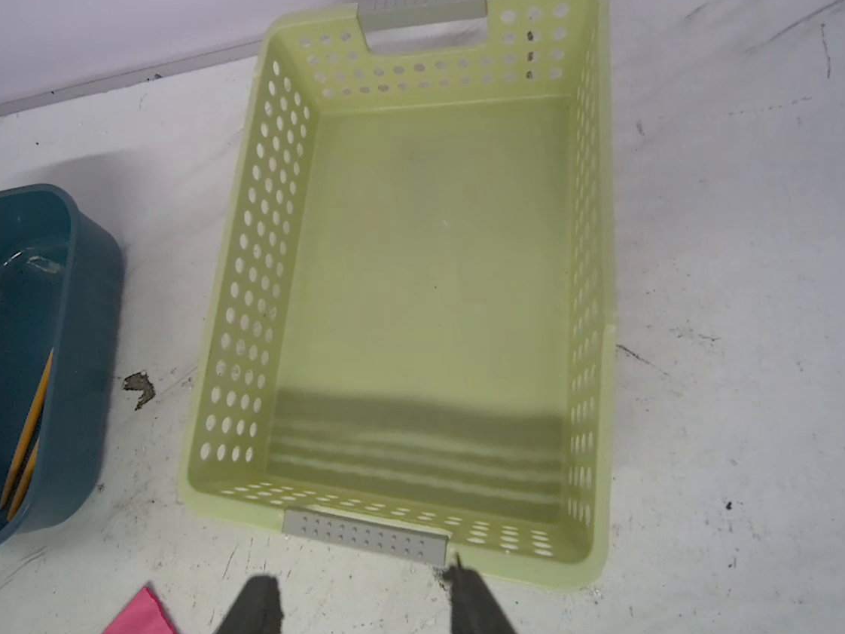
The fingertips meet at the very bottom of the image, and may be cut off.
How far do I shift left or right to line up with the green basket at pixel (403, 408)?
right 3 centimetres
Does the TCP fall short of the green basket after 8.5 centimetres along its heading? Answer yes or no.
yes
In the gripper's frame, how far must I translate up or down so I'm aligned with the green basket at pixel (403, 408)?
down 11 centimetres
